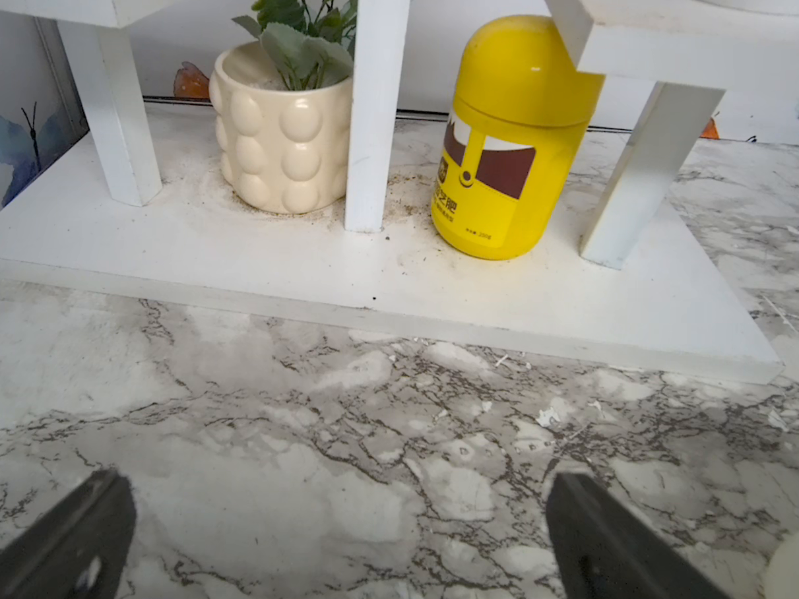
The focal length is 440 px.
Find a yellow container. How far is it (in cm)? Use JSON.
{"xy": [523, 111], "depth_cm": 21.6}
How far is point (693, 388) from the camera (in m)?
0.24
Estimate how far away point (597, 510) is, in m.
0.08
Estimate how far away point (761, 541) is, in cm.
18.4
